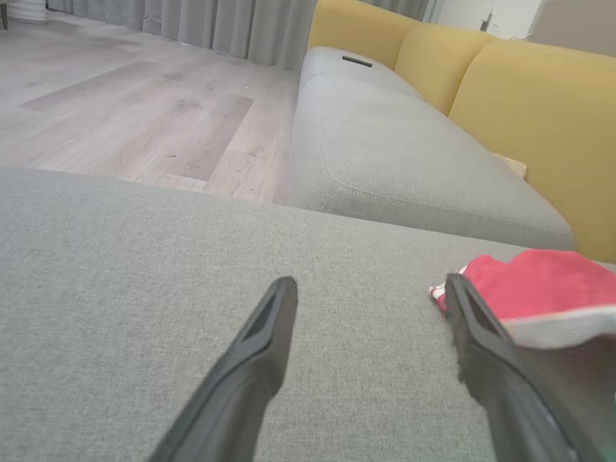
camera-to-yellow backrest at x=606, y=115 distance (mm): 730
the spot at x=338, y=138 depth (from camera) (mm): 788
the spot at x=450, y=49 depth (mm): 1670
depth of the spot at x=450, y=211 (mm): 636
